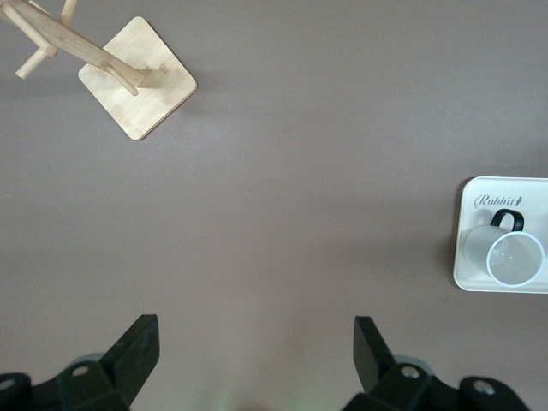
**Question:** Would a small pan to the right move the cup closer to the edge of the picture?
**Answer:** no

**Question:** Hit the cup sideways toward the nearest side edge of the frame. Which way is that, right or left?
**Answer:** right

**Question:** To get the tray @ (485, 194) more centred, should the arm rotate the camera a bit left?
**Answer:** no

